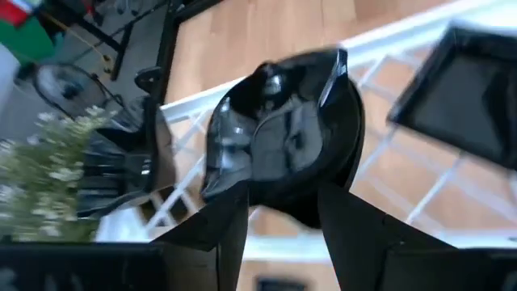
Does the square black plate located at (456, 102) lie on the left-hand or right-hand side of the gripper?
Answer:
Right, judging by the image.
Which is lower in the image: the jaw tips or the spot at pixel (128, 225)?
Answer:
In the image, the spot at pixel (128, 225) appears lower than the jaw tips.
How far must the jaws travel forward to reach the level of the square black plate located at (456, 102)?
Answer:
Approximately 32 millimeters.
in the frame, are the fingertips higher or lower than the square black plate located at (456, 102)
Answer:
The fingertips are lower in the frame.
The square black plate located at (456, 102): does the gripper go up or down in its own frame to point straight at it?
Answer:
The gripper should go up.
